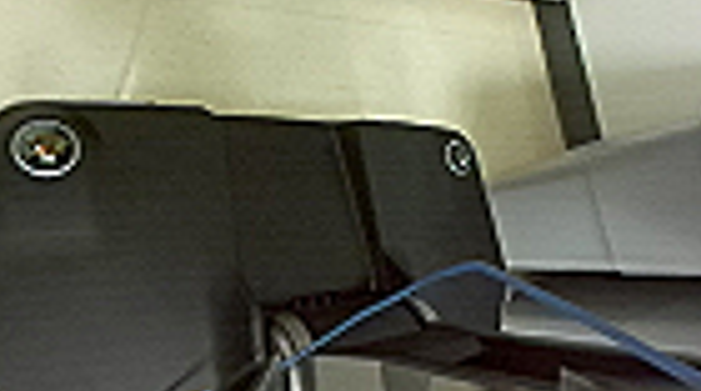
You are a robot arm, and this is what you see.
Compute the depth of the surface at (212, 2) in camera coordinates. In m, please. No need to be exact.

0.85m.

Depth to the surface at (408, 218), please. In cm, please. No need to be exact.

63cm.

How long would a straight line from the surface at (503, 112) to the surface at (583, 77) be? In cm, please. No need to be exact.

28cm.

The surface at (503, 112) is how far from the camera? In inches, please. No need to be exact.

50in.

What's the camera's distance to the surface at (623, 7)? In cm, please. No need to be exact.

120cm.

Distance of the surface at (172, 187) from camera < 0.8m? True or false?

True.

